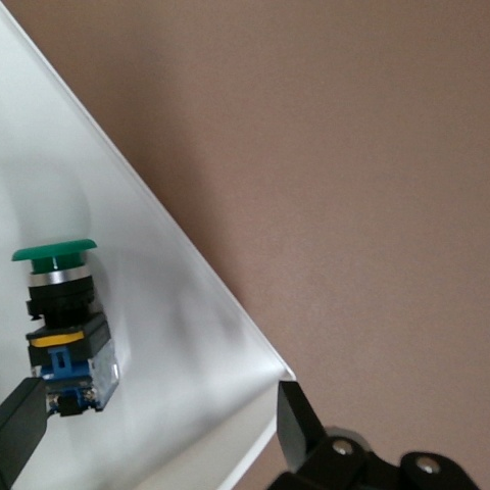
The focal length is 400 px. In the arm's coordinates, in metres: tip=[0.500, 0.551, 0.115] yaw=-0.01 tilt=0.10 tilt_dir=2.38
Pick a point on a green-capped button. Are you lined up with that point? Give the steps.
Green-capped button: pixel (61, 317)
Going straight down, the gripper lands at: (175, 358)
Error right in the picture ≈ -0.047 m
Error up in the picture ≈ 0.029 m
Picture right, in the arm's axes = (cos(yaw), sin(yaw)) = (cos(-0.01), sin(-0.01)) = (1.000, -0.010)
Picture up, in the arm's axes = (-sin(yaw), cos(yaw)) = (0.010, 1.000)
Move = error right · picture right + error up · picture up = -0.047 · (1.000, -0.010) + 0.029 · (0.010, 1.000) = (-0.047, 0.029) m
Target = tip + move = (0.500, 0.551) + (-0.047, 0.029) = (0.453, 0.580) m
Length of the move = √((-0.047)² + 0.029²) = 0.055 m
Lined up (within 0.02 m)? 0.055 ≥ 0.02, so no
